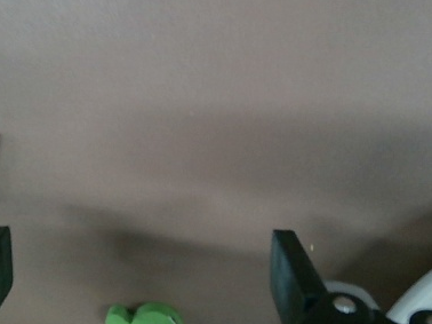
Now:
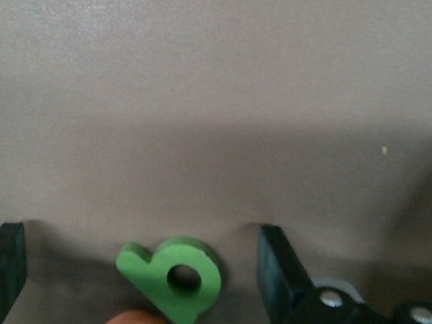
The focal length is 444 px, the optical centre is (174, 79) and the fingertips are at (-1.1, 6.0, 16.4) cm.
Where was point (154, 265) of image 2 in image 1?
out of view
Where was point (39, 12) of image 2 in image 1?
[55, 118]
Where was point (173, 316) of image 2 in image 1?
out of view
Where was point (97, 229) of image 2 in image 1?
[91, 293]
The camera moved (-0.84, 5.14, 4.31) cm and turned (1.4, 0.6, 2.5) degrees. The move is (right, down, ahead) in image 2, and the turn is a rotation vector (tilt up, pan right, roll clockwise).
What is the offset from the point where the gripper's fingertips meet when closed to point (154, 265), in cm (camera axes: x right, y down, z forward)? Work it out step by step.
Match in image 1: out of view, so can't triangulate
Depth by eye ≈ 14.5 cm
Right of the camera = (x - centre x) · depth / focal length = (154 - 174) · 14.5 / 444 = -0.7 cm
Down from the camera = (y - centre y) · depth / focal length = (265 - 79) · 14.5 / 444 = 6.1 cm
Offset = (right, down, depth) - fingertips = (-0.7, 6.1, 14.5) - (-1.1, 6.0, 16.4) = (0.4, 0.1, -1.9) cm
Between the fingers? yes
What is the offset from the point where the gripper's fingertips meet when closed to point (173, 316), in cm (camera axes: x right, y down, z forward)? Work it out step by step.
Match in image 1: out of view, so can't triangulate
Depth by eye ≈ 14.4 cm
Right of the camera = (x - centre x) · depth / focal length = (173 - 174) · 14.4 / 444 = 0.0 cm
Down from the camera = (y - centre y) · depth / focal length = (316 - 79) · 14.4 / 444 = 7.7 cm
Offset = (right, down, depth) - fingertips = (0.0, 7.7, 14.4) - (-1.1, 6.0, 16.4) = (1.1, 1.7, -2.0) cm
Between the fingers? maybe
